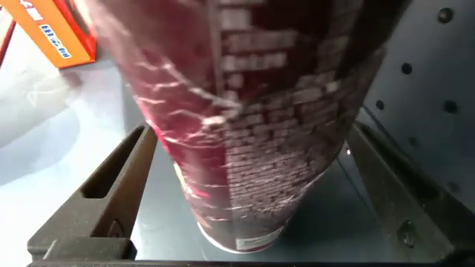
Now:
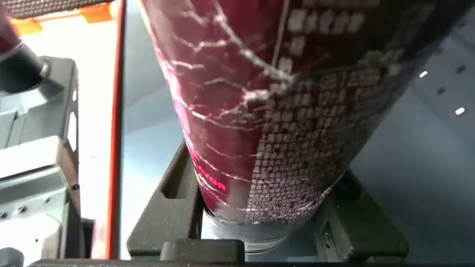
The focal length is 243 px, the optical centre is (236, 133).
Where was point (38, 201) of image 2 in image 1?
out of view
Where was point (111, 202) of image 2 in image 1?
out of view
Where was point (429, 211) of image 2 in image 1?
out of view
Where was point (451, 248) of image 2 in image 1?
out of view
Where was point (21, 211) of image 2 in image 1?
out of view
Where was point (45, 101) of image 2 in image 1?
out of view
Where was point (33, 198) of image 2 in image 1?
out of view
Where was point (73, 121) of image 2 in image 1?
out of view
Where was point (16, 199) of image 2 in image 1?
out of view
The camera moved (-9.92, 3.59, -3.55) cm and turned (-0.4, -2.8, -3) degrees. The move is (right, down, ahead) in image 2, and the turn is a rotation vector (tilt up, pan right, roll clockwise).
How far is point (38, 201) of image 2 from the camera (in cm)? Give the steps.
In image 1: out of view, so can't triangulate
Depth ~ 33.8 cm
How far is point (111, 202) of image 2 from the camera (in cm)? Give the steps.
In image 1: out of view, so can't triangulate
Depth ~ 19.2 cm
